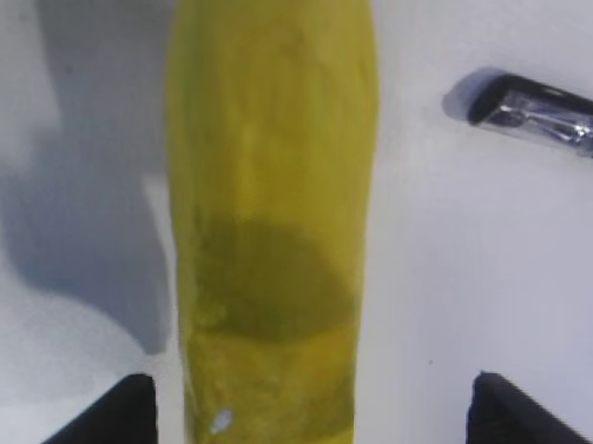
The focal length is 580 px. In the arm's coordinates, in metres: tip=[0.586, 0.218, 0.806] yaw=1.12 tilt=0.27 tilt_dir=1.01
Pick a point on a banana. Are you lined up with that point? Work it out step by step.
Banana: pixel (274, 234)
Going straight down, the gripper lands at: (314, 416)
Error right in the picture ≈ -0.010 m
Error up in the picture ≈ 0.043 m
Picture right, in the arm's axes = (cos(yaw), sin(yaw)) = (cos(1.12), sin(1.12)) = (0.436, 0.900)
Picture up, in the arm's axes = (-sin(yaw), cos(yaw)) = (-0.900, 0.436)
Move = error right × picture right + error up × picture up = -0.010 × (0.436, 0.900) + 0.043 × (-0.900, 0.436) = (-0.043, 0.010) m
New position = tip + move = (0.586, 0.218) + (-0.043, 0.010) = (0.543, 0.228) m
Length of the move = √((-0.043)² + 0.010²) = 0.044 m
Lined up (within 0.02 m)? 0.044 ≥ 0.02, so no
